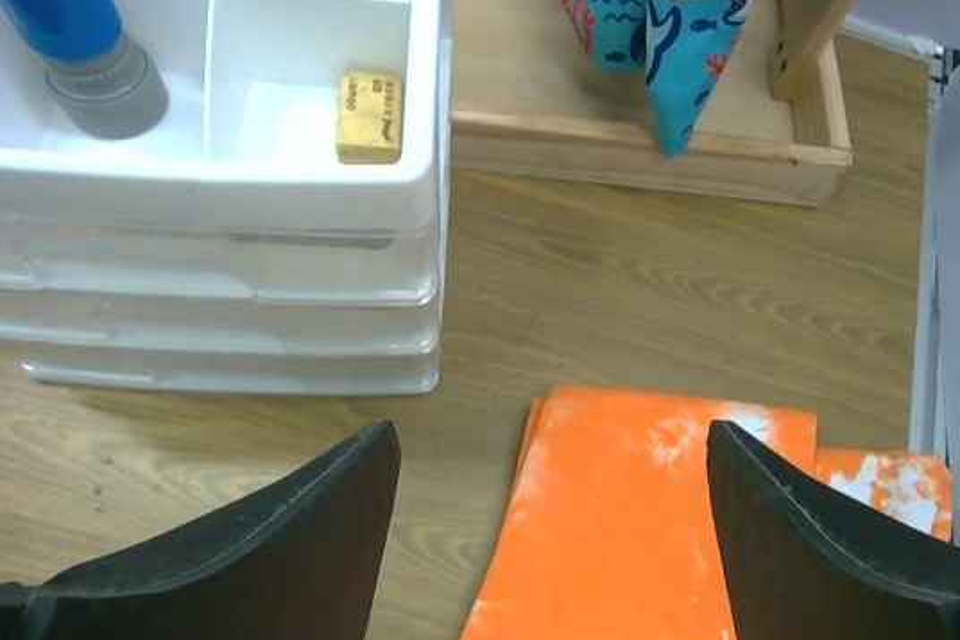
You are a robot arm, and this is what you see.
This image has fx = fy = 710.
Q: lateral offset of the small tan block from the end effector's fingertips. [metres] A rough figure will do.
left 0.07
The blue-capped bottle, left of the hand or right of it?
left
Find the distance between the blue-capped bottle and the camera. [metres] A rough figure will do. Leave out the unit.
0.22
How far must the jaws travel forward to reach the level of the small tan block? [metres] A rough figure will do. Leave out the unit.
0.13
